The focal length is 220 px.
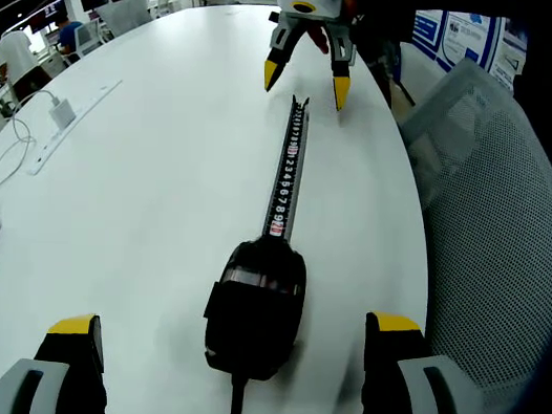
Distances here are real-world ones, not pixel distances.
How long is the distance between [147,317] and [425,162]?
415mm

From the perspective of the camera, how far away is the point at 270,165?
0.248m

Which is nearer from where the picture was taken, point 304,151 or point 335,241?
point 335,241

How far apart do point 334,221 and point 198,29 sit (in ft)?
2.784

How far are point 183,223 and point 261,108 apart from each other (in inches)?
8.14

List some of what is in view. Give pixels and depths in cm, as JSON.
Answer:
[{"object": "blade", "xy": [284, 175], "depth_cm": 22.8}, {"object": "case", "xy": [256, 305], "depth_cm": 9.0}]

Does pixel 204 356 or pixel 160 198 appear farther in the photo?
pixel 160 198

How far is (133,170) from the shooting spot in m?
0.227

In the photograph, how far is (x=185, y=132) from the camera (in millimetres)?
267

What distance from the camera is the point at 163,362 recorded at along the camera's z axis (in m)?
0.131

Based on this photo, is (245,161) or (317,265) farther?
(245,161)

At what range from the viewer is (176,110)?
0.293 meters

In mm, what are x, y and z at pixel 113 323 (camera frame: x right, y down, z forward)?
(-137, 104, 138)

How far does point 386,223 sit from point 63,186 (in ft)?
1.359

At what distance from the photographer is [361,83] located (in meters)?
0.408

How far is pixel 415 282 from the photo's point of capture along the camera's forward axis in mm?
191

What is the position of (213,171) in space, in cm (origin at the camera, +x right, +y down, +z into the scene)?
(-6.7, -3.9, 23.5)

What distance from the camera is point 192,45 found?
485mm
